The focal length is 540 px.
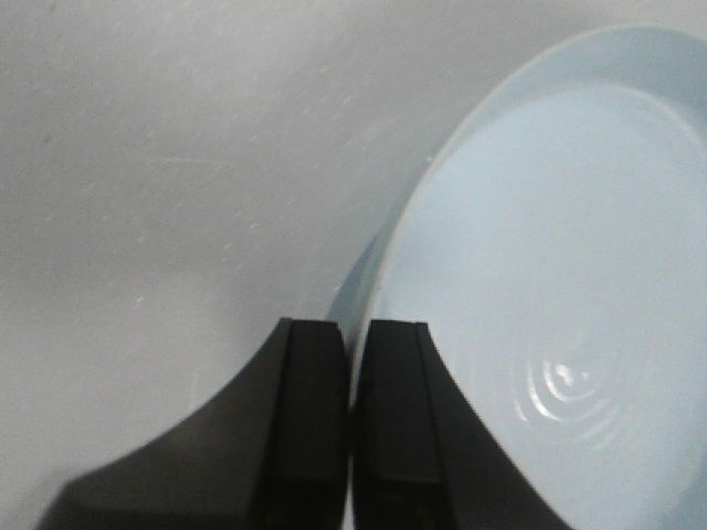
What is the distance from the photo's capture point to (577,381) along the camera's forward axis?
172mm

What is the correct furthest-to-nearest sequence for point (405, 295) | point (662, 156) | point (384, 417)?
point (662, 156) → point (405, 295) → point (384, 417)

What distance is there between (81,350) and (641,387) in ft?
0.575

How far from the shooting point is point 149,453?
0.071m

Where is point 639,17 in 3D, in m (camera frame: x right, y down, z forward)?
(0.099, -0.078, 0.190)

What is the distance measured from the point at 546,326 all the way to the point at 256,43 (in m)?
0.121

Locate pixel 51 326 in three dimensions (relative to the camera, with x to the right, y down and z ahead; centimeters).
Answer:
(-8.4, 2.4, 15.1)

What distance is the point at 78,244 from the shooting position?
0.150 meters

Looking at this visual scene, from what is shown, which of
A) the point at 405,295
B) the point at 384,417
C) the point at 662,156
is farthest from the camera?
the point at 662,156

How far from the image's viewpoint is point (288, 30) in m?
0.159

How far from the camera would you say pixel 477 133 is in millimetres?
150

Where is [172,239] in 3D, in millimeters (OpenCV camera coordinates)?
(-52, 0, 157)

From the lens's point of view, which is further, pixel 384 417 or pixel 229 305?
pixel 229 305

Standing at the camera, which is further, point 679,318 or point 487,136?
point 679,318

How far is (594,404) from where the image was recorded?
0.175 meters

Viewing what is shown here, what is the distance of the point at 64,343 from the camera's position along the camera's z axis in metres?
0.152

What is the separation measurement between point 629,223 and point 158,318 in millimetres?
148

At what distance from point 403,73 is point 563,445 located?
12.7cm

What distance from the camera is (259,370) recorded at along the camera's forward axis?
0.093 m

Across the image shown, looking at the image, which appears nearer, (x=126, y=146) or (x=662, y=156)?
(x=126, y=146)

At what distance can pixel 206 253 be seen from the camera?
0.524 feet

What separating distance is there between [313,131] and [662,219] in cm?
11.7

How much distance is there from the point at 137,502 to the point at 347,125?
127 mm
